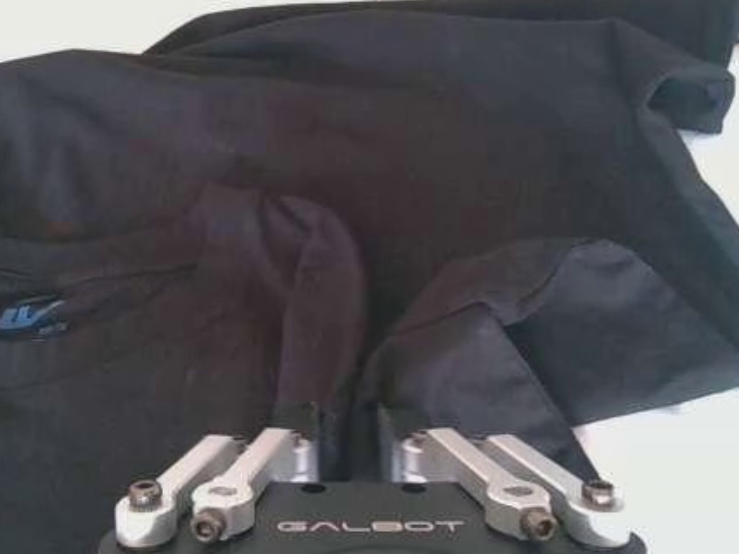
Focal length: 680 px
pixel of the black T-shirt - (293, 187)
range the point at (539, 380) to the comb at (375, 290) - Not visible.
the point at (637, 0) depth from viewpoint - 32.0 cm.
